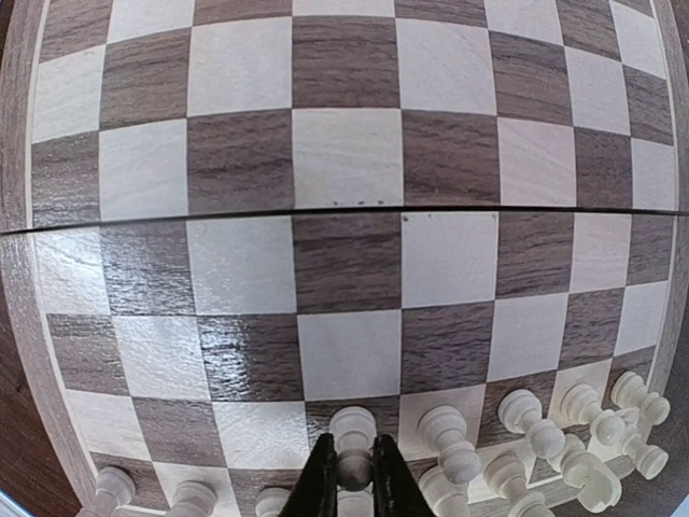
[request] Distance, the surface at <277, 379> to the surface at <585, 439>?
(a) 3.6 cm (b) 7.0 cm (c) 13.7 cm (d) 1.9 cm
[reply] c
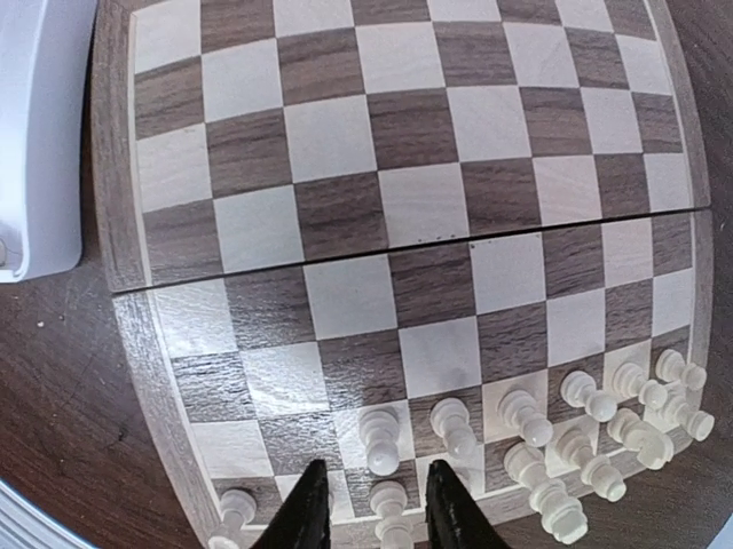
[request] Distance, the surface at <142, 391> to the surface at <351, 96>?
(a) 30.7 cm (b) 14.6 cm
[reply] b
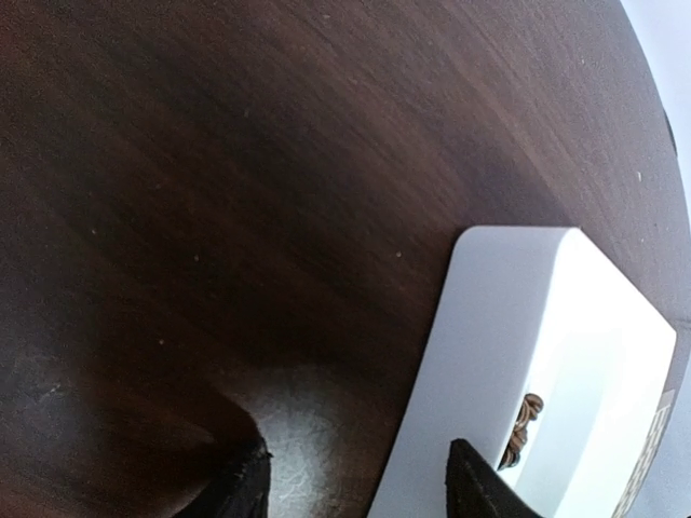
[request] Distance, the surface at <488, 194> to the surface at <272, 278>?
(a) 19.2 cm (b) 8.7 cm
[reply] b
